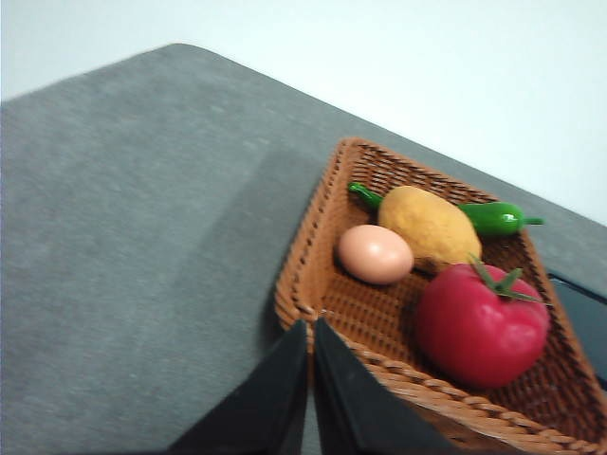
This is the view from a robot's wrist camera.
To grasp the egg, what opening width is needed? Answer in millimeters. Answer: About 60 mm.
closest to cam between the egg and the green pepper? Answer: The egg.
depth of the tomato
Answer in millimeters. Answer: About 245 mm.
